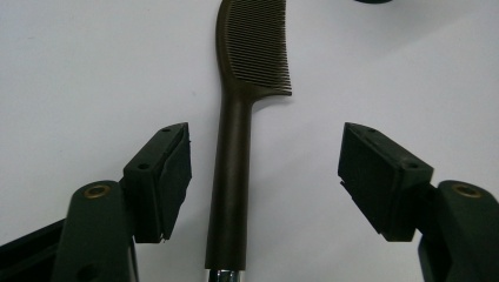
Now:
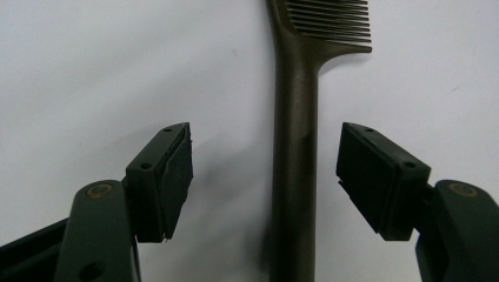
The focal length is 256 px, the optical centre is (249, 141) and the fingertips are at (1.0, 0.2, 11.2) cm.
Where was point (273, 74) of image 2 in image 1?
[222, 110]
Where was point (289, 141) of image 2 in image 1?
[227, 154]
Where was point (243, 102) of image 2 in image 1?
[196, 128]
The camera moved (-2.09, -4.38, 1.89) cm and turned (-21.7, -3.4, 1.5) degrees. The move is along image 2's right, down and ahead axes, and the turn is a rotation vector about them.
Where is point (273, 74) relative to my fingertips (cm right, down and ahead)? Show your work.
In image 1: (222, 110)
Lens distortion: small
Corrected for the turn = (222, 110) rotated by (21.7, 3.4, -1.5) degrees = (233, 2)
Shift in y = 2 - 74 = -72 px
Pixels from centre = 2 - 141 = -139 px
Depth = (focal length · move down - pixels from centre · move ahead) / shift = (256 · (-4.38) - (-139) · 1.89) / (-72) = (-1121.28 - (-262.71)) / (-72) = -858.57 / (-72) = 11.9 cm
Right of the camera = (x - centre x) · depth / focal length = (273 - 249) · 11.9 / 256 = 1.1 cm
Down from the camera = (y - centre y) · depth / focal length = (74 - 141) · 11.9 / 256 = -3.1 cm
Offset = (right, down, depth) - fingertips = (1.1, -3.1, 11.9) - (1.0, 0.2, 11.2) = (0.1, -3.3, 0.7) cm
Would closing now pinch that exact spot? no
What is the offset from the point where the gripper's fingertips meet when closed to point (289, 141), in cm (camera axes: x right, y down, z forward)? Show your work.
In image 1: (227, 154)
Lens distortion: small
Corrected for the turn = (227, 154) rotated by (21.7, 3.4, -1.5) degrees = (241, 54)
Shift in y = 54 - 141 = -87 px
Pixels from centre = 54 - 141 = -87 px
Depth = (focal length · move down - pixels from centre · move ahead) / shift = (256 · (-4.38) - (-87) · 1.89) / (-87) = (-1121.28 - (-164.43)) / (-87) = -956.85 / (-87) = 11.0 cm
Right of the camera = (x - centre x) · depth / focal length = (289 - 249) · 11.0 / 256 = 1.7 cm
Down from the camera = (y - centre y) · depth / focal length = (141 - 141) · 11.0 / 256 = 0.0 cm
Offset = (right, down, depth) - fingertips = (1.7, 0.0, 11.0) - (1.0, 0.2, 11.2) = (0.7, -0.2, -0.2) cm
Would closing now pinch that exact spot? yes
